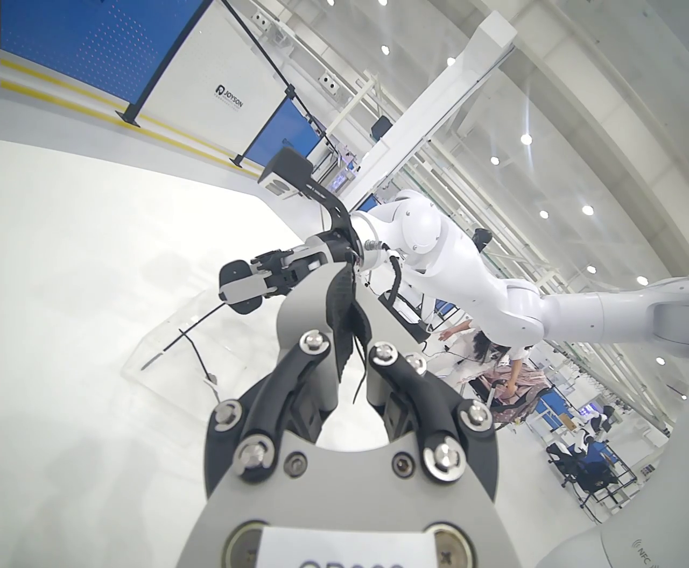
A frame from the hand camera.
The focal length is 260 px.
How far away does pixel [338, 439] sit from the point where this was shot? 0.32 metres
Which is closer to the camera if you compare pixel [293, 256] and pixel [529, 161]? Pixel [293, 256]
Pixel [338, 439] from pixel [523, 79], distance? 5.11 metres
